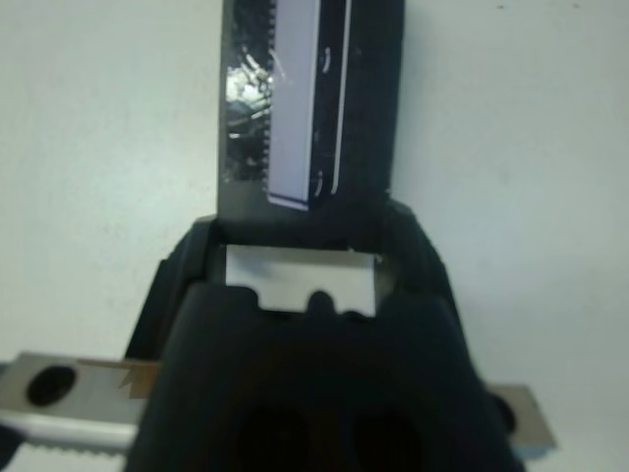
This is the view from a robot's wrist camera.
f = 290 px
the lid near <306, 99> z-depth	0.09 meters
the spot at pixel <464, 59> z-depth	0.12 meters
the spot at pixel <596, 384> z-depth	0.11 meters
the spot at pixel <324, 24> z-depth	0.09 meters
the spot at pixel <106, 127> z-depth	0.12 meters
the spot at pixel <83, 42> z-depth	0.13 meters
the spot at pixel <310, 21> vs the spot at pixel <622, 132> farther	the spot at pixel <622, 132>
straight-line distance the lid near <306, 99> to the spot at pixel <106, 127>	0.09 meters
